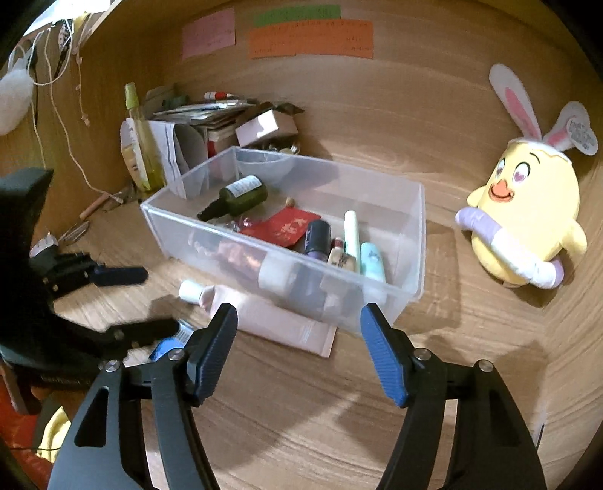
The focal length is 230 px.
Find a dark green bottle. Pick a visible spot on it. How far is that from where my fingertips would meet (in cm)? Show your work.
Where the fingertips would meet: pixel (299, 314), depth ~ 12.9 cm
Dark green bottle: pixel (244, 194), depth ~ 27.7 cm
Forward = object depth - fingertip depth = 27.7 - 12.9 = 14.8 cm
Right of the fingertips ~ -6.7 cm
Down from the fingertips ~ -10.5 cm
Distance = sqrt(forward**2 + right**2 + down**2) = sqrt(14.8**2 + (-6.7)**2 + (-10.5)**2) = 19.3 cm
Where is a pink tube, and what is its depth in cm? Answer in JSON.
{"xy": [260, 319], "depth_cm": 18.5}
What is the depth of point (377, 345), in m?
0.091
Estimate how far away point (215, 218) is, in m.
0.276
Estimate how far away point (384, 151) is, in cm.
31.9
